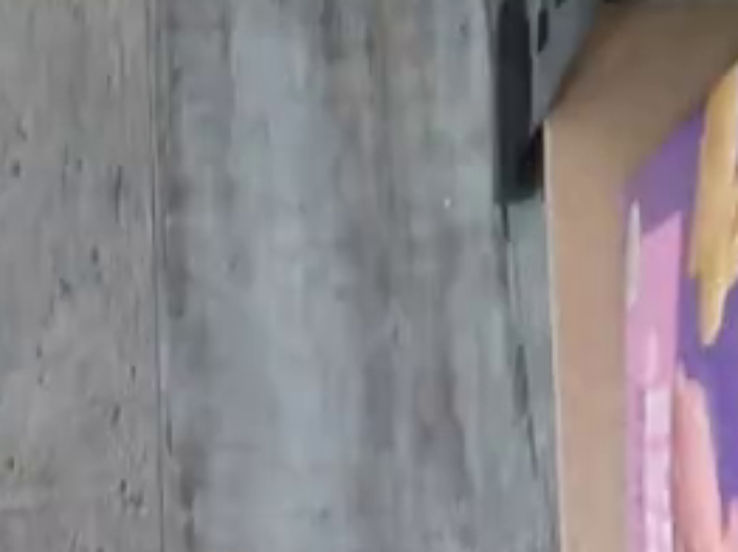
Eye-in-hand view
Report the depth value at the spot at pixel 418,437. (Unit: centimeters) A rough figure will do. 42
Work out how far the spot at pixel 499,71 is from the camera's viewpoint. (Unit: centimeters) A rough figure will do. 42
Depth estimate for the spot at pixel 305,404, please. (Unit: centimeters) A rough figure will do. 42
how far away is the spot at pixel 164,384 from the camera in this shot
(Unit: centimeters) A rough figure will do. 42
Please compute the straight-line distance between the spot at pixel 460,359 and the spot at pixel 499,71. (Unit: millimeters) 72
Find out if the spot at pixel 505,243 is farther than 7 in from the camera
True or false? true
